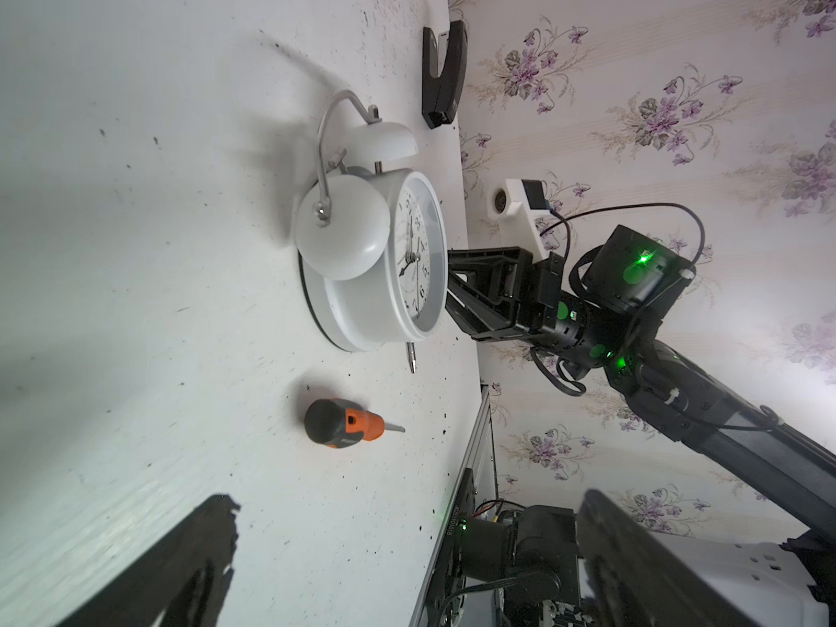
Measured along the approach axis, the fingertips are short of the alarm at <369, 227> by 9.8 centimetres.
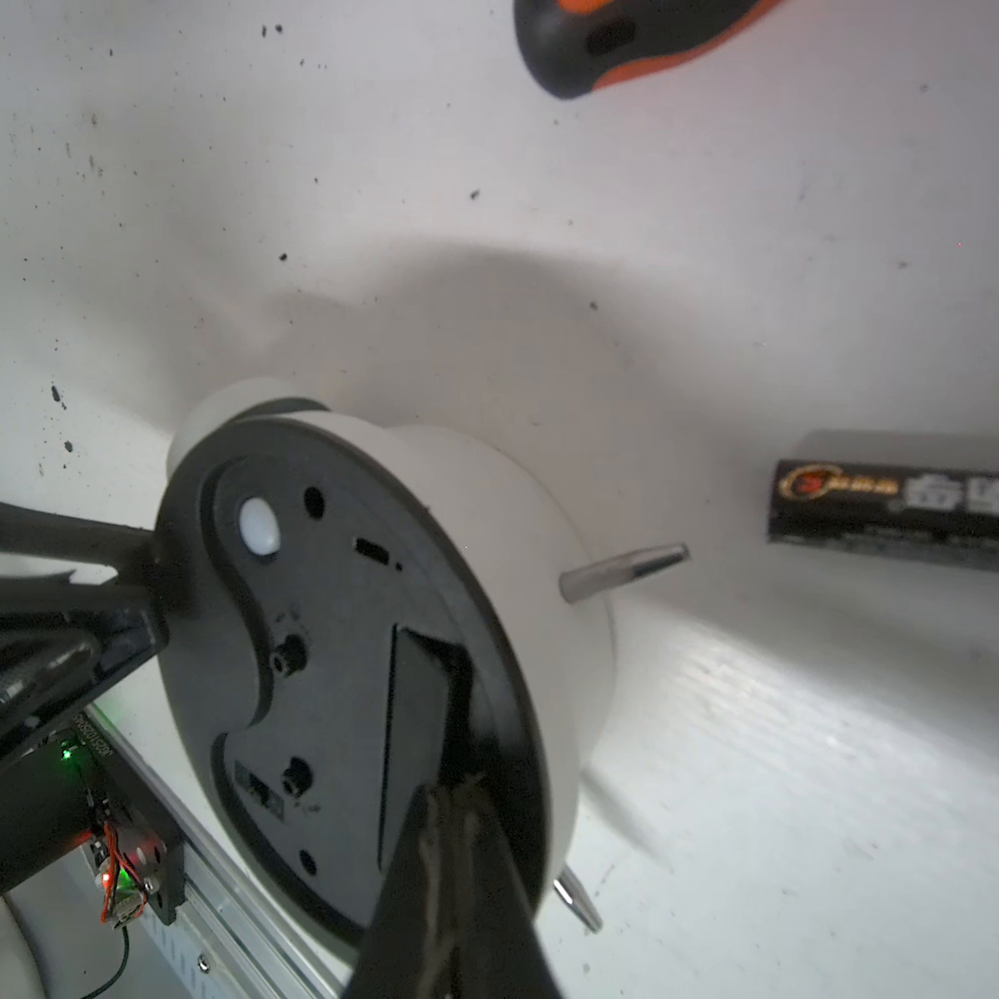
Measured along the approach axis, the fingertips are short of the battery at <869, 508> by 1.7 centimetres.
